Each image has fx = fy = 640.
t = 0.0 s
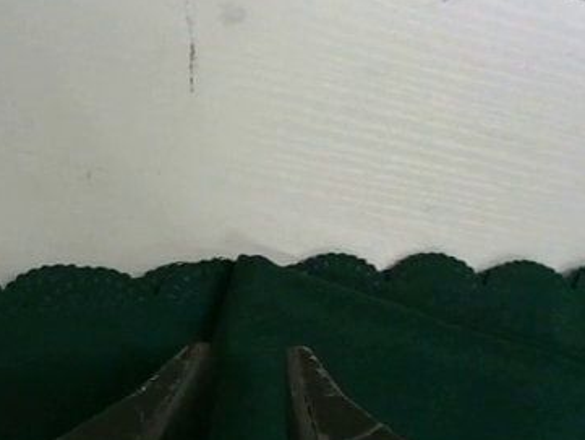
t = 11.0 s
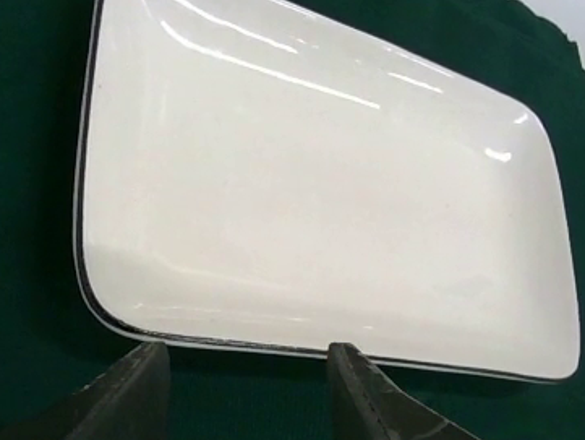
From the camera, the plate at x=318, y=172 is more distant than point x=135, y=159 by 5.2cm.
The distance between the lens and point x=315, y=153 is 28.4cm.
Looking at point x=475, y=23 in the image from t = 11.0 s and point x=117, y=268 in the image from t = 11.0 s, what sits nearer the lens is point x=117, y=268 in the image from t = 11.0 s.
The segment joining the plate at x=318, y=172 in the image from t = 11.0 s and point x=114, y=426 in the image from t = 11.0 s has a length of 19.4cm.
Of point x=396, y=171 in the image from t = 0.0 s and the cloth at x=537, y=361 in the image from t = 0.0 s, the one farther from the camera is point x=396, y=171 in the image from t = 0.0 s.
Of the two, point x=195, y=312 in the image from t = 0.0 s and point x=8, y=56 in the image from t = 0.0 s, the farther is point x=8, y=56 in the image from t = 0.0 s.
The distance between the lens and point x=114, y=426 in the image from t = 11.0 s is 9.9cm.
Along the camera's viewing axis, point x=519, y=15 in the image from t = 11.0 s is 45.2cm out.
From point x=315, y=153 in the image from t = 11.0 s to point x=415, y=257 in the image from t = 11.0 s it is 6.7cm.
